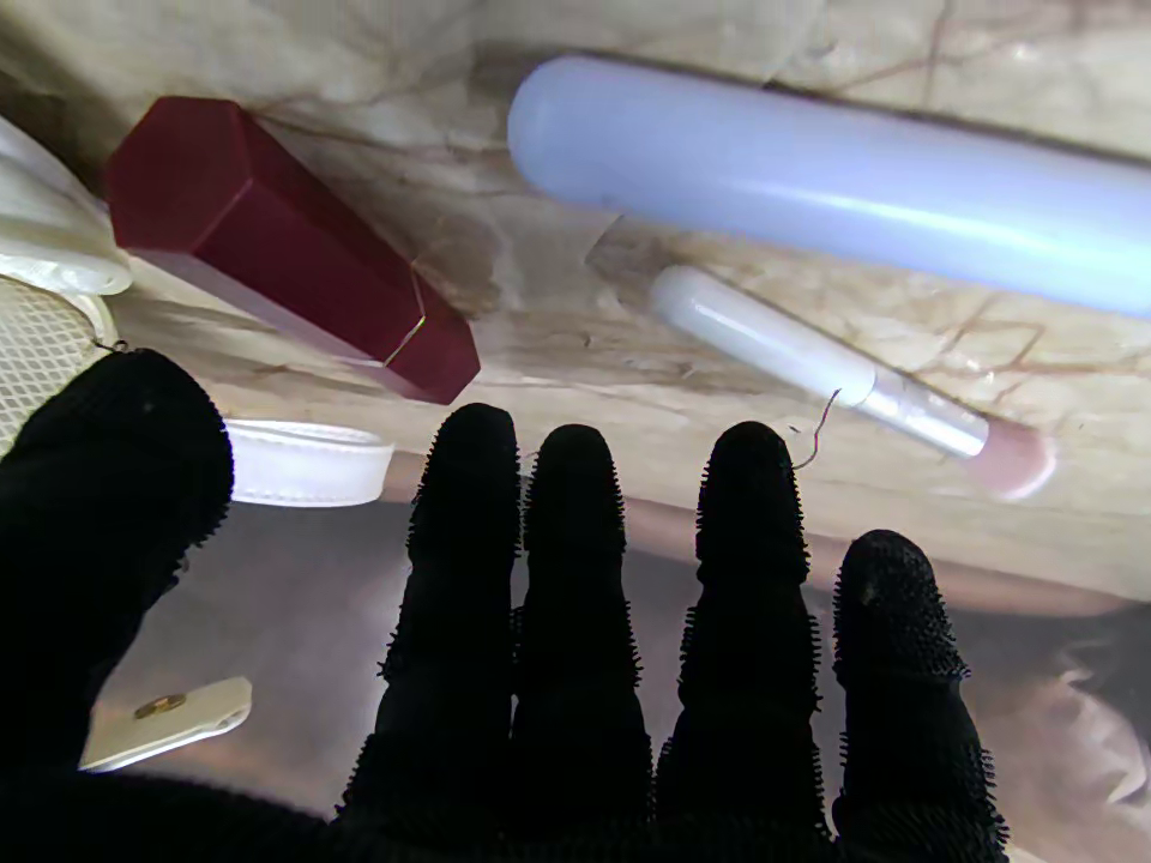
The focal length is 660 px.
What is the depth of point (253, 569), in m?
0.396
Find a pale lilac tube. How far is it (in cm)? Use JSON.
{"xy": [890, 198], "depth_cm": 6.6}
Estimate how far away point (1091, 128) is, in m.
0.067
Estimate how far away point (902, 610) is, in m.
0.109
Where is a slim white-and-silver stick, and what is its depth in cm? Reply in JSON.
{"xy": [824, 378], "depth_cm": 12.2}
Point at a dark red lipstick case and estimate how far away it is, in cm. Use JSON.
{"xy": [284, 246], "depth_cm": 9.3}
